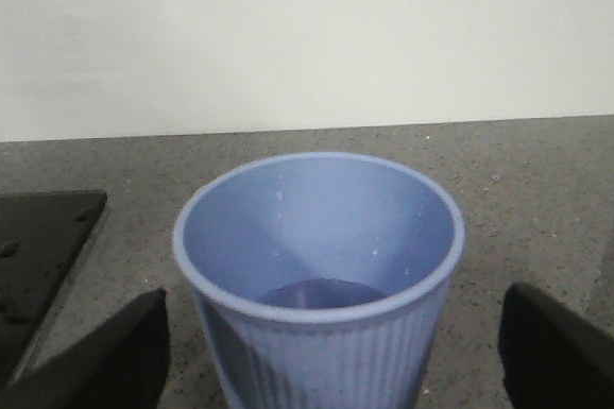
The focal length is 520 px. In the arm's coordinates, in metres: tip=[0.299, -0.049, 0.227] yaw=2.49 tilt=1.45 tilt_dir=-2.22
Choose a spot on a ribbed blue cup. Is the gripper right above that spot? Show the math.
Ribbed blue cup: at (321, 365)
Going straight down, the gripper lands at: (343, 328)
Gap right in the image ≈ -0.006 m
Gap up in the image ≈ 0.004 m
Image right, in the arm's axes = (cos(yaw), sin(yaw)) = (cos(2.49), sin(2.49)) = (-0.795, 0.606)
Image up, in the arm's axes = (-sin(yaw), cos(yaw)) = (-0.606, -0.795)
Move = gap right × image right + gap up × image up = -0.006 × (-0.795, 0.606) + 0.004 × (-0.606, -0.795) = (0.002, -0.007) m
Target = tip + move = (0.299, -0.049) + (0.002, -0.007) = (0.301, -0.056) m
Length of the move = √(0.002² + (-0.007)²) = 0.007 m
Lined up (within 0.02 m)? 0.007 < 0.02, so yes
